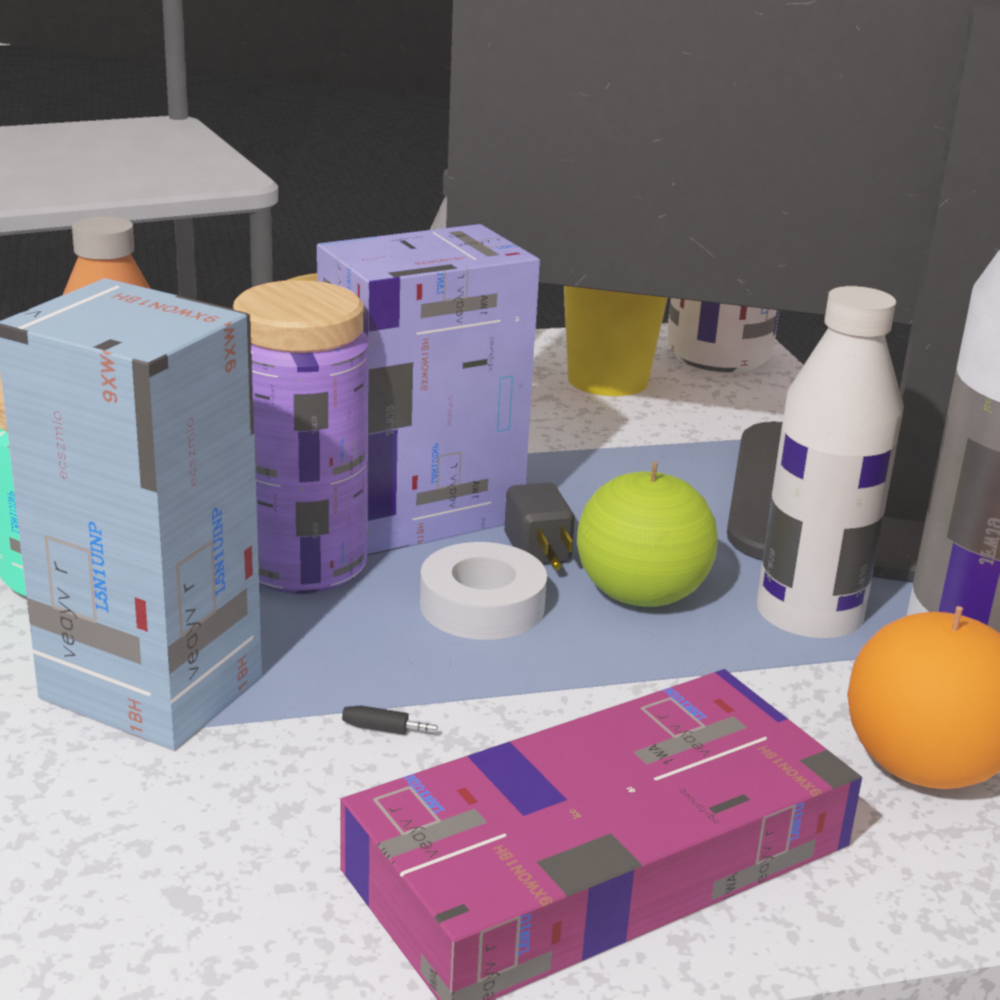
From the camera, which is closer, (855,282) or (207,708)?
(207,708)

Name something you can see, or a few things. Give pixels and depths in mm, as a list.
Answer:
- charger (540, 522): 771 mm
- bottle (833, 472): 695 mm

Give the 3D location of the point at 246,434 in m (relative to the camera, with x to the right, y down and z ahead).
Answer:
(-0.105, -0.027, 0.622)

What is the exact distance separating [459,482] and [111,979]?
1.135 feet

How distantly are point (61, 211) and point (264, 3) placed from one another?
2.94 m

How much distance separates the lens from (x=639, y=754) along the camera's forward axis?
0.59m

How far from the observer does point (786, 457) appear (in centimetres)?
71.1

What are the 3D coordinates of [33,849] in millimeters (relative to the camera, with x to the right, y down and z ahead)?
(-179, 134, 576)

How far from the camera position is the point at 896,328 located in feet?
9.56

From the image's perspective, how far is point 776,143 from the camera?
2.560ft

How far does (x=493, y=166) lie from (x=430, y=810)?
0.40m

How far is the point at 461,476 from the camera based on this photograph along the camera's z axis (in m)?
0.79

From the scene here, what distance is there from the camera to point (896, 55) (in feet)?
2.46

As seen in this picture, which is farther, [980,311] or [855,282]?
[855,282]

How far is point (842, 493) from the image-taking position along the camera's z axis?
699 mm

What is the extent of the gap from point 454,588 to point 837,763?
0.21 metres

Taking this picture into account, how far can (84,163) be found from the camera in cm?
200.7
